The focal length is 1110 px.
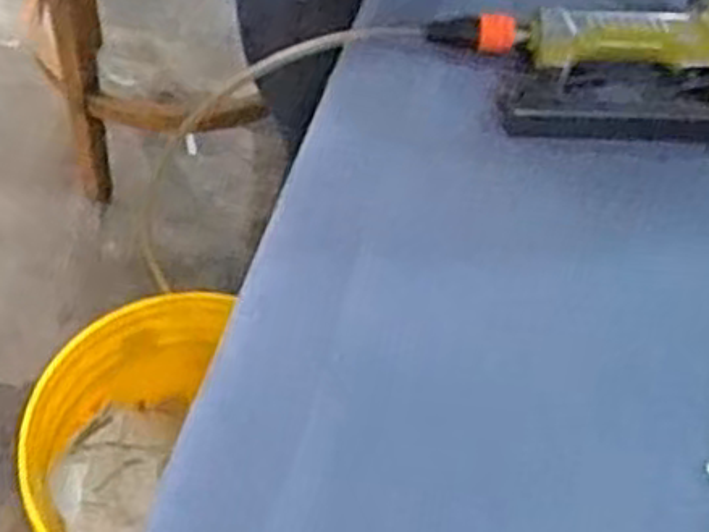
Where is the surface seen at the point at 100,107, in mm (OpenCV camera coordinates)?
(-328, -205, 1423)

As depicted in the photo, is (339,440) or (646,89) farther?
(646,89)

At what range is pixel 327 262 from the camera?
0.69 metres

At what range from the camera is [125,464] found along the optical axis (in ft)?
3.84

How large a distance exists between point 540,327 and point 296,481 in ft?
0.59

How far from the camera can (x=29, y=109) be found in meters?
1.69

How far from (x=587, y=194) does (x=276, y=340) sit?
9.07 inches

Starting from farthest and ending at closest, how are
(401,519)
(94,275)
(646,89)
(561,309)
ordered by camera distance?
(94,275)
(646,89)
(561,309)
(401,519)

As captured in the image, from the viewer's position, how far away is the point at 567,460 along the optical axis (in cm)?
63.6

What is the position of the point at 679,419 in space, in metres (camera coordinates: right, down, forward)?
(0.189, 0.089, 0.649)

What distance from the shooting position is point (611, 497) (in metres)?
0.62

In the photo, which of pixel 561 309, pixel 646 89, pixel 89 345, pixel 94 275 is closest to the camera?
pixel 561 309

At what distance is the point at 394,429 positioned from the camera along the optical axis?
2.091ft

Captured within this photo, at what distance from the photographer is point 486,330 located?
0.68 metres

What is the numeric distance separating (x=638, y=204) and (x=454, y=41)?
0.17m

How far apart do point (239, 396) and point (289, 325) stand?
0.187 ft

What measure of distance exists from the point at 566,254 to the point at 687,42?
0.19 meters

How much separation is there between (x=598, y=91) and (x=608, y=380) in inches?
8.45

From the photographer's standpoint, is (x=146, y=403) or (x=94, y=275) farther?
(x=94, y=275)

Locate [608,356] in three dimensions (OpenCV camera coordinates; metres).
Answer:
(0.153, 0.054, 0.671)

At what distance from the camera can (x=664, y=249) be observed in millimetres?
712

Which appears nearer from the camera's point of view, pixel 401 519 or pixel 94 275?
pixel 401 519

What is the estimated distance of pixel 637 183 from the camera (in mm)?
740
